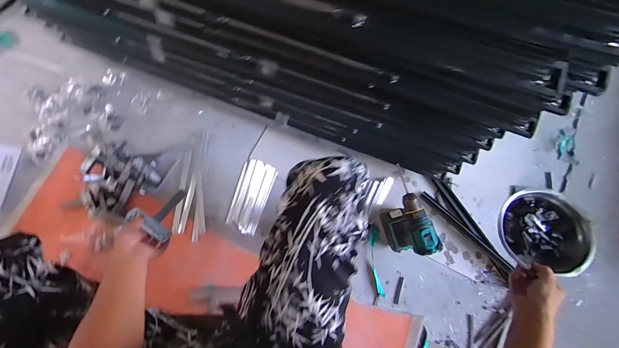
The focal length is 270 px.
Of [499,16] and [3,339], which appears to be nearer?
[499,16]

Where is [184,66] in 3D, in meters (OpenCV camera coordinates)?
(-0.387, -0.330, 0.834)

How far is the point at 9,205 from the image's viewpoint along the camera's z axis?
90.8 centimetres

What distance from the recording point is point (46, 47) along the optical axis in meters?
1.07

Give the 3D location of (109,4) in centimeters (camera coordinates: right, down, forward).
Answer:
(-53.3, -45.2, 72.4)

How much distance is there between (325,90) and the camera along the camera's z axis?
68.5cm

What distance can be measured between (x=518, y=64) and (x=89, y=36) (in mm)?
1169

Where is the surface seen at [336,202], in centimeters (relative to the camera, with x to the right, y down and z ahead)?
(3.8, 3.9, 37.6)

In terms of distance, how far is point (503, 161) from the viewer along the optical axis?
0.93 meters

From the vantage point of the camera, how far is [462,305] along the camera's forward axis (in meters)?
0.81

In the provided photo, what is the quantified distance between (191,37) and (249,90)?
0.20 meters

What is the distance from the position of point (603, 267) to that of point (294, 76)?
1026 mm

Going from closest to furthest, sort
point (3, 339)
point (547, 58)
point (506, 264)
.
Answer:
point (547, 58)
point (3, 339)
point (506, 264)

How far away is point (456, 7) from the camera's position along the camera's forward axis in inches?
11.09

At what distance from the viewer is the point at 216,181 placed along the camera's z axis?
91.8cm

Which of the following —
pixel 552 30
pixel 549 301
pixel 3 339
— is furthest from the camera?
pixel 549 301

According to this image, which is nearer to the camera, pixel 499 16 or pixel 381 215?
pixel 499 16

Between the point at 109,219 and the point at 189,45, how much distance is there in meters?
0.59

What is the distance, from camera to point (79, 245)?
2.825ft

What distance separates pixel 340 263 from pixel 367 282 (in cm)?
52.6

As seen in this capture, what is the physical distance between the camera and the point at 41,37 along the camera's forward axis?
1.09 m

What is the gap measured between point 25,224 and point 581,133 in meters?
1.83
